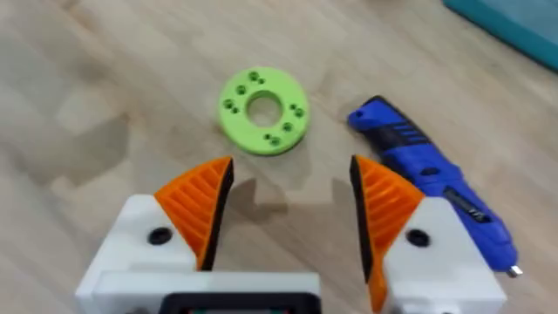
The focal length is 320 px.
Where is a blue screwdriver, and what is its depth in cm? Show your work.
Location: (432, 184)
Edges: (360, 107), (517, 257)
Span in pixels = √((517 - 360)² + (257 - 107)²) = 217 px
Actual span ≈ 18.7 cm
Distance = focal length × actual span / span in pixels = 320 × 18.7 / 217 = 27.6 cm
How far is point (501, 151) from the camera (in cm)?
35.0
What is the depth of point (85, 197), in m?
0.302
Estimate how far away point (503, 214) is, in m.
0.337
